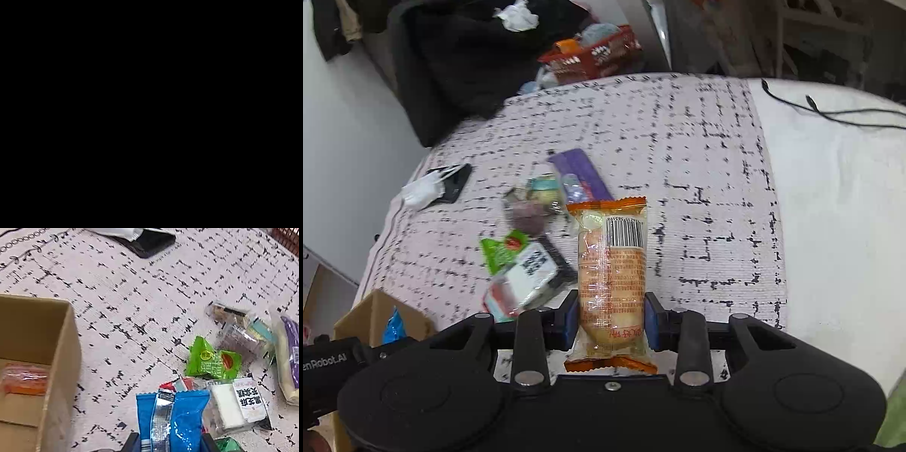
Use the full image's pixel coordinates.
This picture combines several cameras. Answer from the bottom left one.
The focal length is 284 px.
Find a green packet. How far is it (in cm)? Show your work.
Pixel: (210, 360)
Edges: (189, 354), (241, 366)
Span in pixels = sqrt((241 - 189)**2 + (366 - 354)**2) = 53 px
Real span ~ 6.1 cm
Depth = focal length * real span / span in pixels = 284 * 6.1 / 53 = 32.7 cm
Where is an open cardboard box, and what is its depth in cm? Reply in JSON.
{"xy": [60, 362], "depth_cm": 19.5}
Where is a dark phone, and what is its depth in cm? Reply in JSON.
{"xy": [152, 240], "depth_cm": 40.4}
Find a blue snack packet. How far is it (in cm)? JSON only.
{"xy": [175, 422], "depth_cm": 14.6}
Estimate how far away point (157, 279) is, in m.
0.371
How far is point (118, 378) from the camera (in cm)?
29.8
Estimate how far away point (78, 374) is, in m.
0.260
